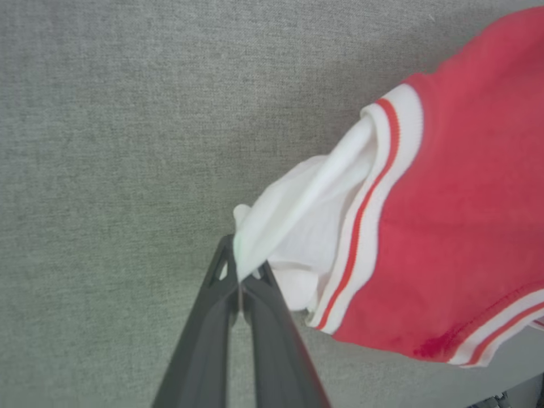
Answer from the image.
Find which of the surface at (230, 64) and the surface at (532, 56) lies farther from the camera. surface at (532, 56)
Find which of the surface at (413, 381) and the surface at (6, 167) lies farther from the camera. surface at (413, 381)
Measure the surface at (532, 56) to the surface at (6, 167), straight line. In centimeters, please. 28.0
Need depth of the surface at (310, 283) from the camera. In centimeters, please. 13.3
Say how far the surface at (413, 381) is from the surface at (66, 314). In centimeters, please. 20.9
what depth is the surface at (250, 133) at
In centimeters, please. 13.9
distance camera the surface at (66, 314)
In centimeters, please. 11.8
